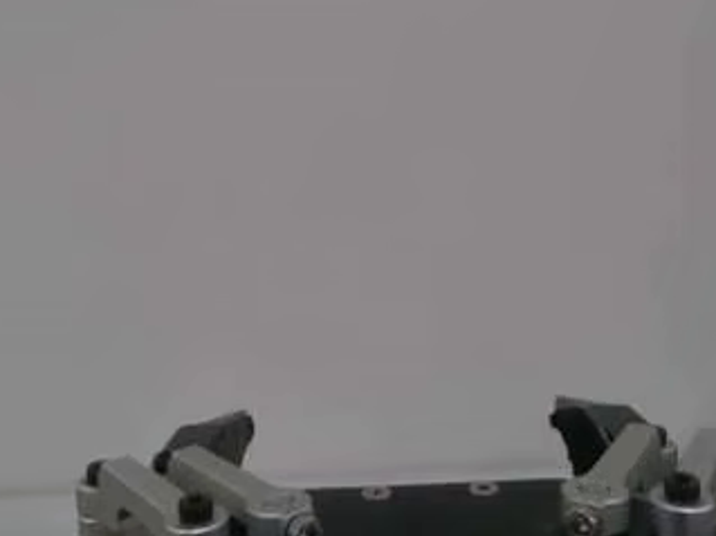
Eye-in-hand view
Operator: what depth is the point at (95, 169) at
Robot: It's 54.1 cm away.
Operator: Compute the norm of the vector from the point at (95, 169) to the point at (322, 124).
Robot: Approximately 17.1 cm.
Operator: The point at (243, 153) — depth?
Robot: It's 52.9 cm away.
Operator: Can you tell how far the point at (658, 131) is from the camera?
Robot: It's roughly 50.3 cm from the lens.
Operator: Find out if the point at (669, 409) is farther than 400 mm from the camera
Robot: Yes
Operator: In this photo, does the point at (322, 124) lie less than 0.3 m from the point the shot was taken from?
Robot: No
